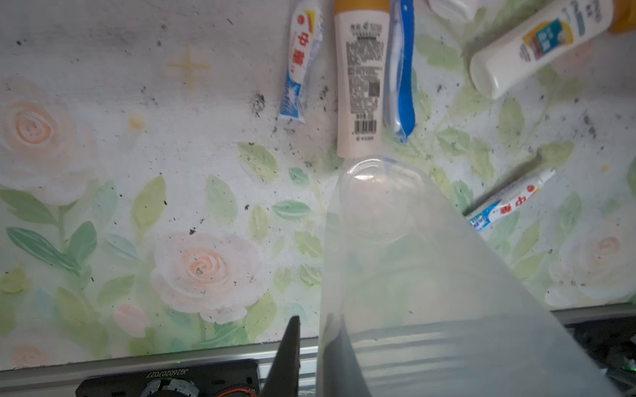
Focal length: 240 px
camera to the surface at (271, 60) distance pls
Approximately 0.196 meters.
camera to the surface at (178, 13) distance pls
Approximately 0.181 meters.
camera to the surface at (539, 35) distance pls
Approximately 0.185 meters.
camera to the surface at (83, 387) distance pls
Approximately 0.266 meters.
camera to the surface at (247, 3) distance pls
Approximately 0.183 meters.
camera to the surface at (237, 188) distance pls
Approximately 0.225 meters.
